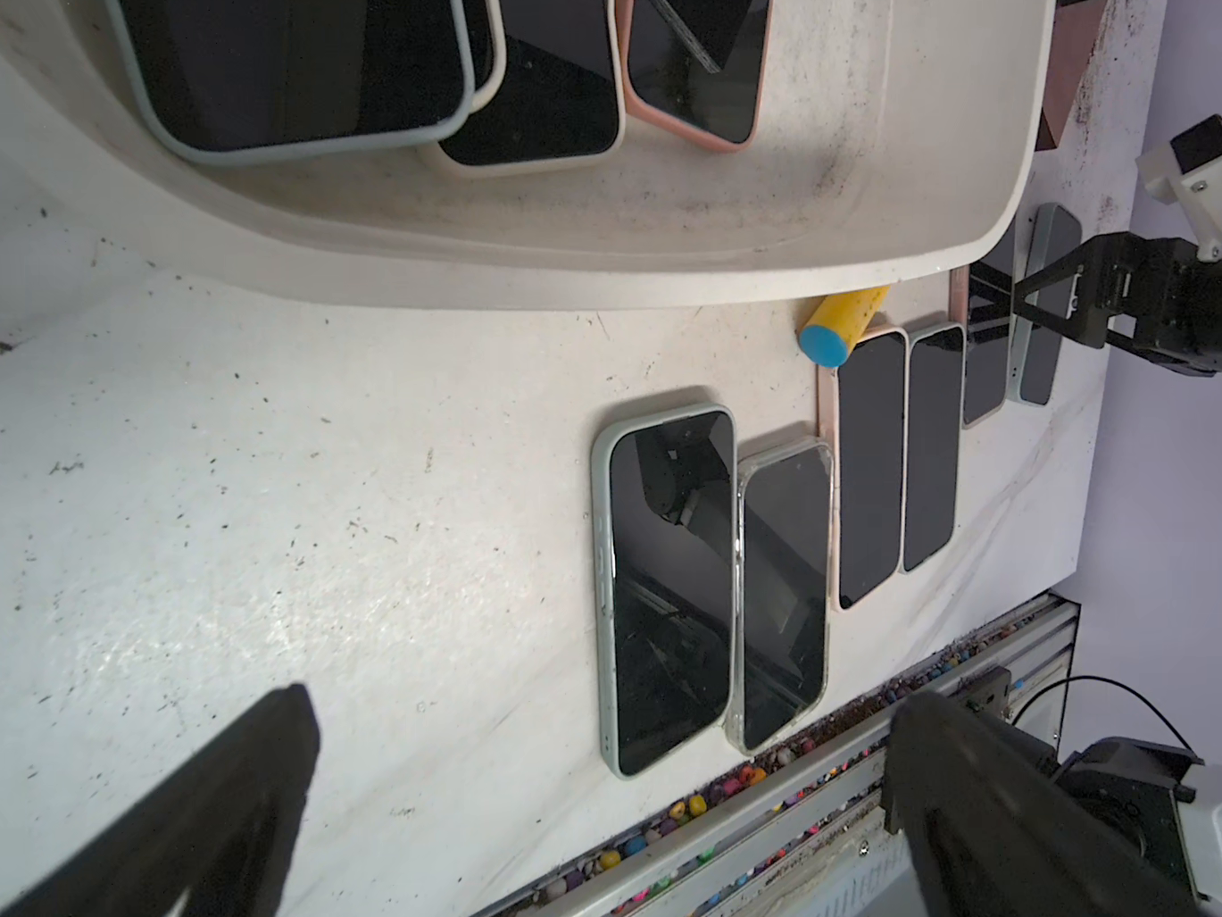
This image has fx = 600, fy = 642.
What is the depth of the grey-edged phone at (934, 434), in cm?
39.0
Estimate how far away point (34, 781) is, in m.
0.151
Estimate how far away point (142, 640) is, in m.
0.161
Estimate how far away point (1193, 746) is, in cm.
61.4
